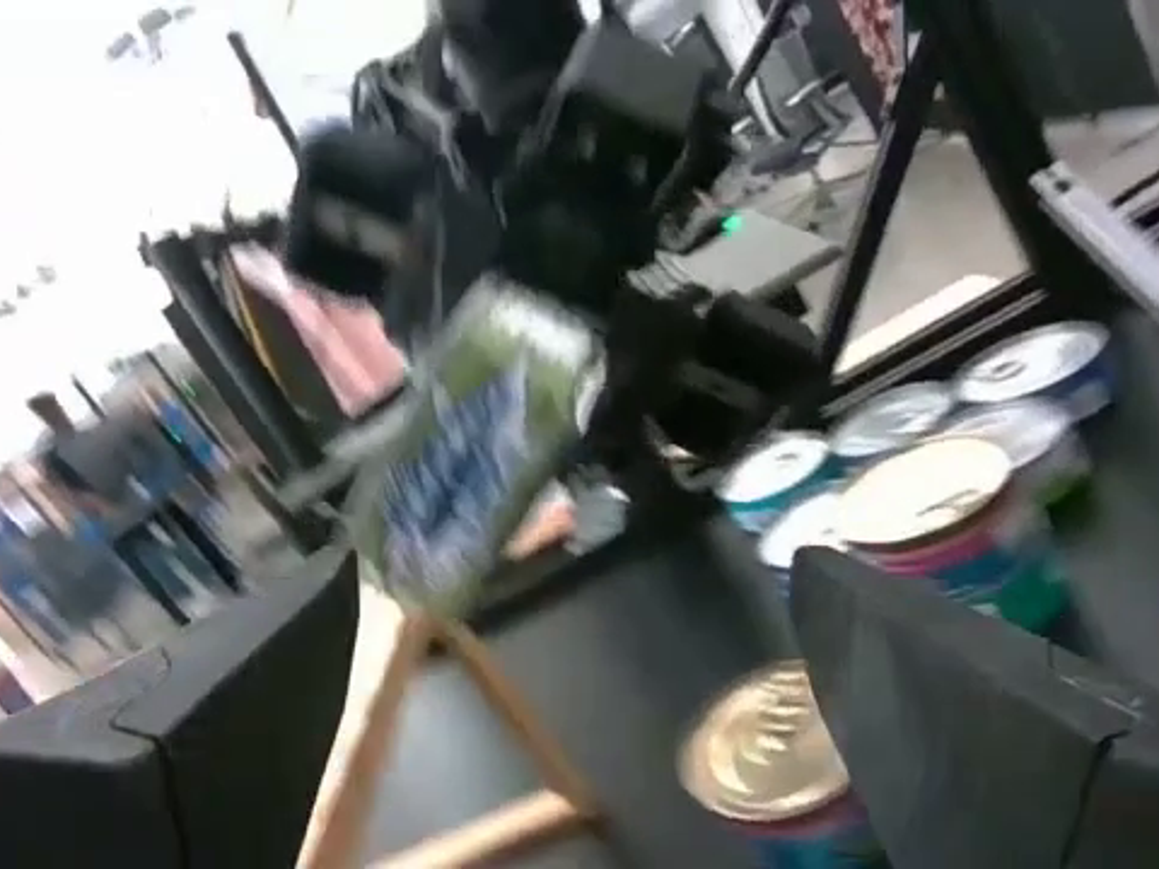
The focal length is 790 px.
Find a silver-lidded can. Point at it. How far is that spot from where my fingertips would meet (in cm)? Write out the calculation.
Where the fingertips would meet: at (579, 578), depth ≈ 11.0 cm
Silver-lidded can: at (911, 409), depth ≈ 53.1 cm
Ahead = object depth - fingertip depth = 53.1 - 11.0 = 42.1 cm
Right of the fingertips ≈ 26.6 cm
Down from the fingertips ≈ -4.1 cm
Straight-line distance = sqrt(ahead^2 + right^2 + down^2) = sqrt(42.1^2 + 26.6^2 + (-4.1)^2) = 50.0 cm
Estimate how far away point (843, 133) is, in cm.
485.0
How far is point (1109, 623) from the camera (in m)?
0.336
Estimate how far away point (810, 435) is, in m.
0.586
